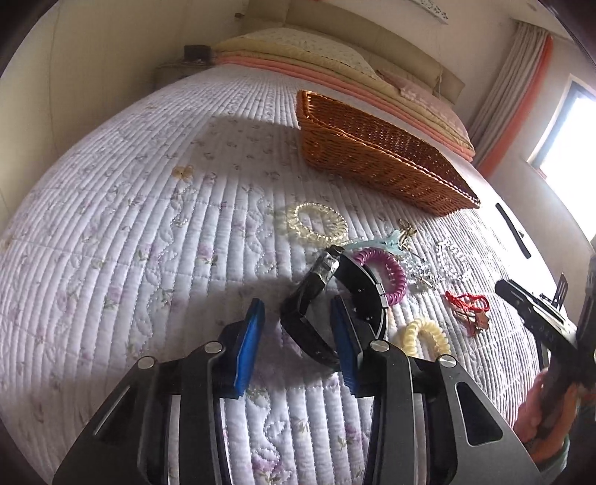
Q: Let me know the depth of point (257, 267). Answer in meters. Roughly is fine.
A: about 0.15 m
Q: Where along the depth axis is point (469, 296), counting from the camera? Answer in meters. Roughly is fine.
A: about 0.20 m
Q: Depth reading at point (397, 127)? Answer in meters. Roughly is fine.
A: about 0.34 m
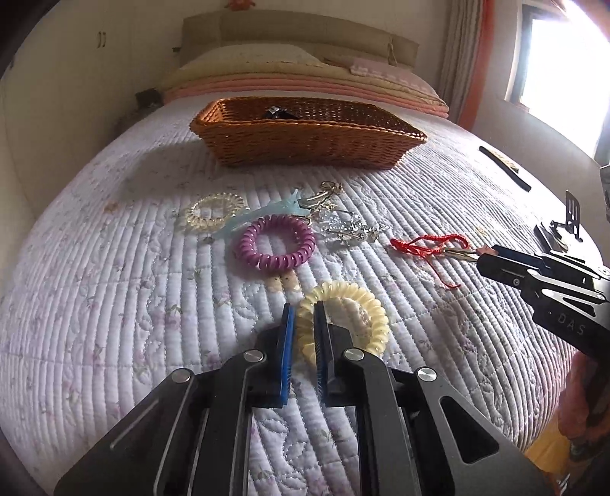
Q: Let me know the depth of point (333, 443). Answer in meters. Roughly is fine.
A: about 0.08 m
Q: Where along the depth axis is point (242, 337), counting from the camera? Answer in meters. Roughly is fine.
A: about 0.12 m
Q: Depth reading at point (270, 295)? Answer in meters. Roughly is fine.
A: about 0.14 m
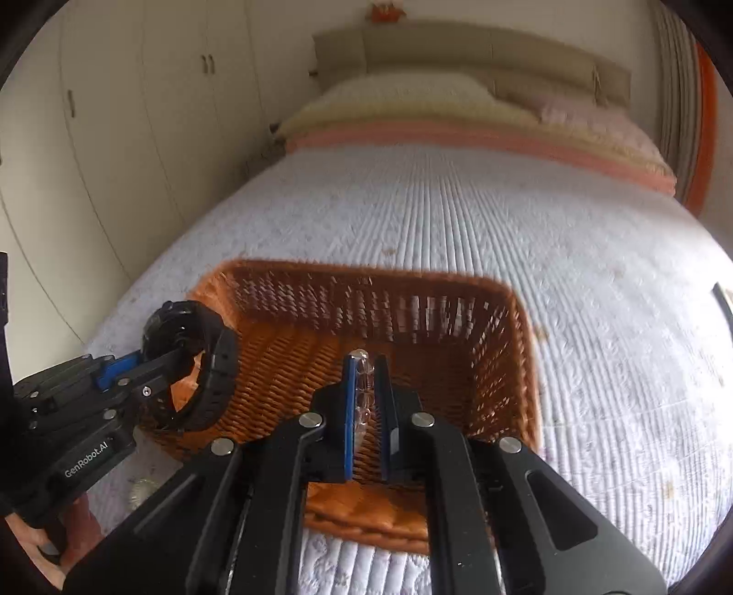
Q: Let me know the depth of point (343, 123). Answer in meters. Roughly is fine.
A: about 0.88 m
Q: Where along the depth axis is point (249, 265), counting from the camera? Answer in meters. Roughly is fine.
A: about 0.26 m
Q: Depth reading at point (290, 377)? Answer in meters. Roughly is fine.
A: about 0.22 m
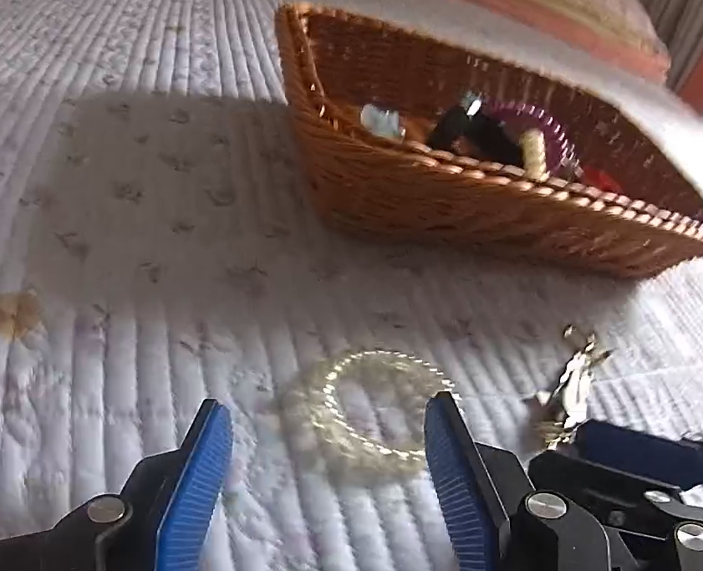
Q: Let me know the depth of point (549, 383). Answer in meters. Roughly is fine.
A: about 0.21 m
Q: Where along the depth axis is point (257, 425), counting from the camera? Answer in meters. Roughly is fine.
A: about 0.15 m
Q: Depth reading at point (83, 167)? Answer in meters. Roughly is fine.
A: about 0.21 m
